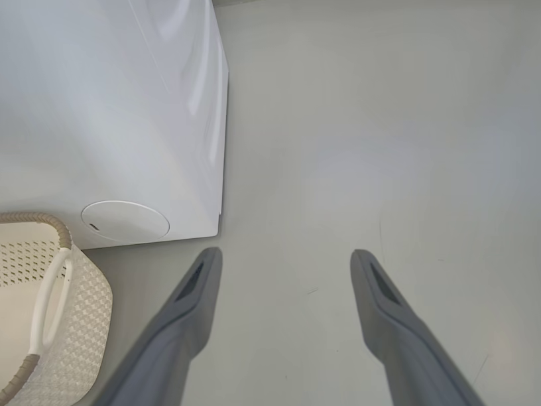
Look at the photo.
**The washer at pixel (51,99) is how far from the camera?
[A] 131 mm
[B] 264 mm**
B

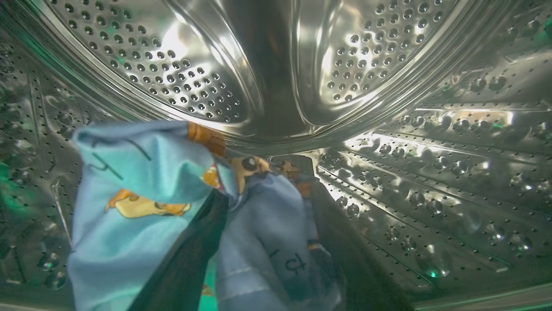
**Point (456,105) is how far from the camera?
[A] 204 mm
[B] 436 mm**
A

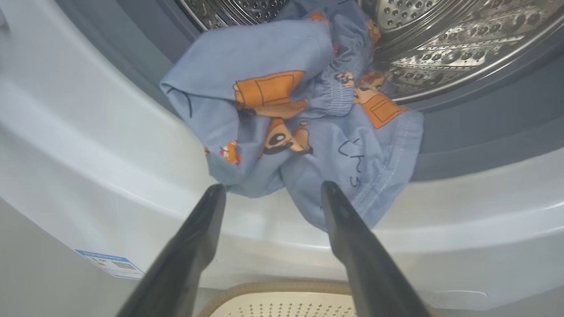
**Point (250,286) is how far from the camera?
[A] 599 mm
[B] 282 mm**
B

